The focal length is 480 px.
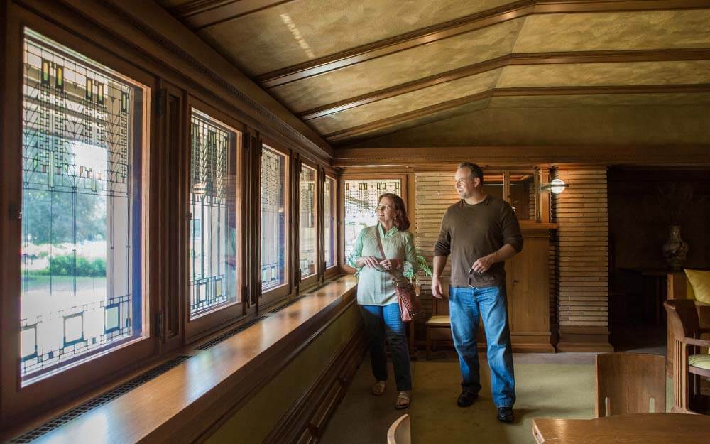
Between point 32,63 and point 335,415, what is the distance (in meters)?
2.94

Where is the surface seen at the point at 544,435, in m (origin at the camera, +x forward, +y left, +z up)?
(1.62, -0.65, -0.73)

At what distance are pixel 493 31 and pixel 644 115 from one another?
327cm

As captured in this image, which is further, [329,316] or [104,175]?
[329,316]

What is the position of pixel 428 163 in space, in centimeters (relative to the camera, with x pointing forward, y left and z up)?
(564, -87, 69)

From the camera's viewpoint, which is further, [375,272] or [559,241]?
[559,241]

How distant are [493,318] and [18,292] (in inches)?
114

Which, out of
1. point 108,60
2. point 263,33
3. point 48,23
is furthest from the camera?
point 263,33

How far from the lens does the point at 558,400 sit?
3873 millimetres

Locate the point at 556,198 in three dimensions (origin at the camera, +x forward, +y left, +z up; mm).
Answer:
(5641, -2388, 277)

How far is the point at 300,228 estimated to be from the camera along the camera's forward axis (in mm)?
4316

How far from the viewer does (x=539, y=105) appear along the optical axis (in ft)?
19.0

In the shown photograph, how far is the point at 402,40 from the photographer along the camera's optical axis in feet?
10.3

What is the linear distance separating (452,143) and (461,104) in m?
0.66

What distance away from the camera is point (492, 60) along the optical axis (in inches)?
164

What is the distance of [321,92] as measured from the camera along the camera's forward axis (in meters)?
3.68

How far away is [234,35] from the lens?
2.41 metres

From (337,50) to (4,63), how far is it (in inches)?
80.0

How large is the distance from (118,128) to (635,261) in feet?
28.1

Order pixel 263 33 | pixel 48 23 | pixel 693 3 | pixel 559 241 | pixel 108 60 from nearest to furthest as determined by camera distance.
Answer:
pixel 48 23
pixel 108 60
pixel 263 33
pixel 693 3
pixel 559 241

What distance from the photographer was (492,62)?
4.18 metres

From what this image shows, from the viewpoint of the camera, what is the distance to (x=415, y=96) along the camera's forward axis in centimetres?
460
